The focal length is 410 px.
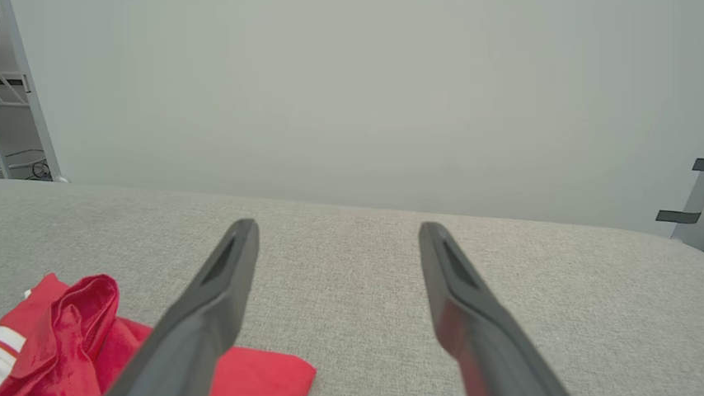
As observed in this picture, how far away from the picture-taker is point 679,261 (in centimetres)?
43.1

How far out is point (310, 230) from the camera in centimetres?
43.0

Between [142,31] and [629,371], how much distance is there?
776 millimetres

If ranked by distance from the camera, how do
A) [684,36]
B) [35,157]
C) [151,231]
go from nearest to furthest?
[151,231], [684,36], [35,157]

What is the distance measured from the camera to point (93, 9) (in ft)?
2.153

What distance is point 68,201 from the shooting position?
470 millimetres

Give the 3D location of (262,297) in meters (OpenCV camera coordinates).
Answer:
(-0.073, 0.081, 0.325)

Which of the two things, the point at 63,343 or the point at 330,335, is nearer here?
the point at 63,343

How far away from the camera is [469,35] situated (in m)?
0.596

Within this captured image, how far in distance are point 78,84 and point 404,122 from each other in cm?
61.2

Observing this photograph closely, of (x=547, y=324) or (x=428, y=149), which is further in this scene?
(x=428, y=149)

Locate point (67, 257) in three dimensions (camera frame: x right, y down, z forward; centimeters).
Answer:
(-26.6, 5.6, 35.8)

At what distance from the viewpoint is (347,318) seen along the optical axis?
1.013 ft

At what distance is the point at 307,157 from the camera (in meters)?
0.720

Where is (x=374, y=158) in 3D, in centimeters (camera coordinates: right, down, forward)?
(3.8, -6.7, 70.4)

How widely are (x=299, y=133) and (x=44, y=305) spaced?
0.490 meters

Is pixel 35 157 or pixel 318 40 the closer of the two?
pixel 318 40

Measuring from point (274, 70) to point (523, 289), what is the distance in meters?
0.499

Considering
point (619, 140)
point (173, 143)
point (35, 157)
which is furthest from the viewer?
point (35, 157)

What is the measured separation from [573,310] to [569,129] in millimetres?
388

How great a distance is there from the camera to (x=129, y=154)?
780mm

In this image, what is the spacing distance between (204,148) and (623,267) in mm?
659

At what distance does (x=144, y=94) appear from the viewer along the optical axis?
2.344 feet
